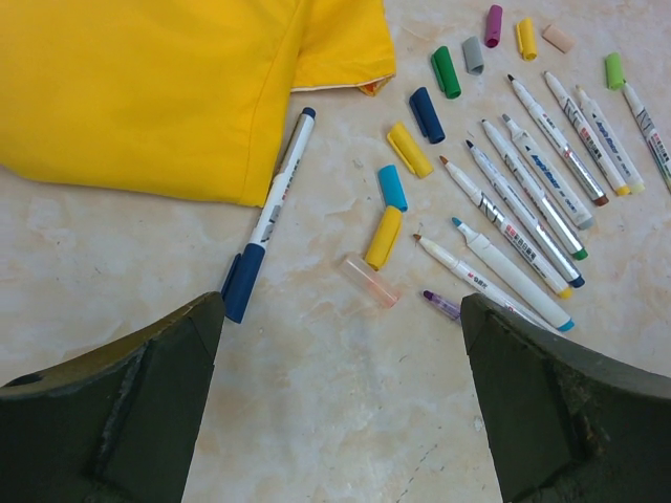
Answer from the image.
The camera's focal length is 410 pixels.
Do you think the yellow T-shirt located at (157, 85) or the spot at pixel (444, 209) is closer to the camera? the yellow T-shirt located at (157, 85)
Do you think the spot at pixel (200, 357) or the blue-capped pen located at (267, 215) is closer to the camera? the spot at pixel (200, 357)
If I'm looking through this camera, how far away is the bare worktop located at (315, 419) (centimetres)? 21.1cm
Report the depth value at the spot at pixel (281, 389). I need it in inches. 8.2in
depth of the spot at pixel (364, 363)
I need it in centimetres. 22.9cm
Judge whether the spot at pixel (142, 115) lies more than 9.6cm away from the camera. yes
